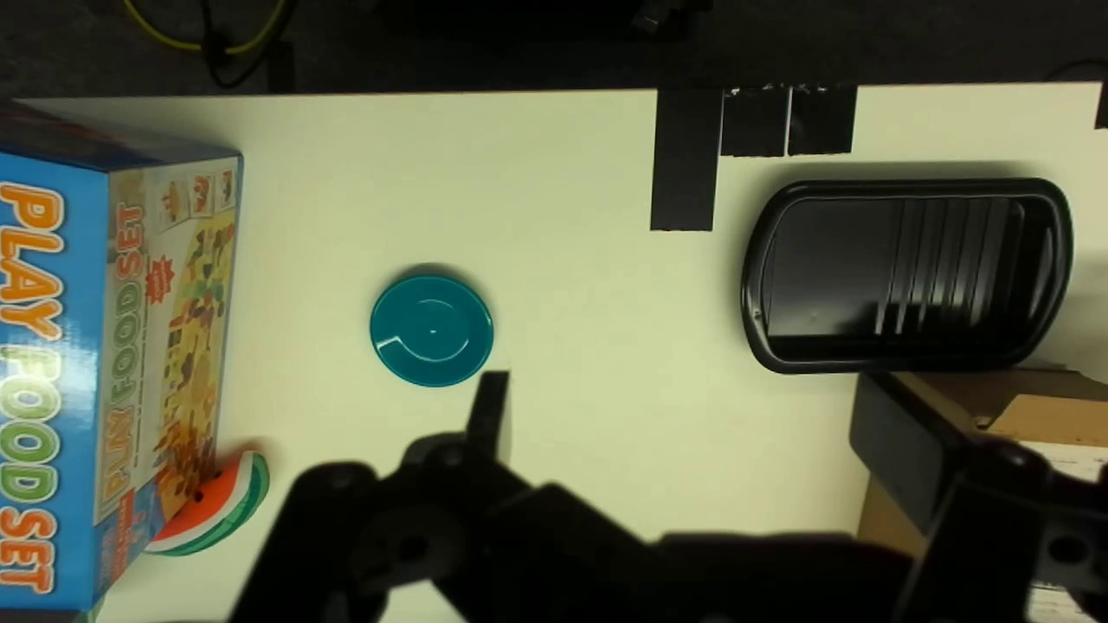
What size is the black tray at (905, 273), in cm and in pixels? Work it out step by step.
Actual size ≈ 25.0 cm
Edges: (742, 278), (1068, 273)
Apparent size = √((1068 - 742)² + (278 - 273)²) = 326 px
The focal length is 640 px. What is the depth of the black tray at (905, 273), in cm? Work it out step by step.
Depth = focal length · actual size / apparent size = 640 · 25.0 / 326 = 49.1 cm
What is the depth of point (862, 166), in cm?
49.0
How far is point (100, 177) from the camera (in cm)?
33.0
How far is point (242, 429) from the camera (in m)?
0.55
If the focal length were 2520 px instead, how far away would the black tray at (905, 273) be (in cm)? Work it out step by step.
Depth = focal length · actual size / apparent size = 2520 · 25.0 / 326 = 193.3 cm
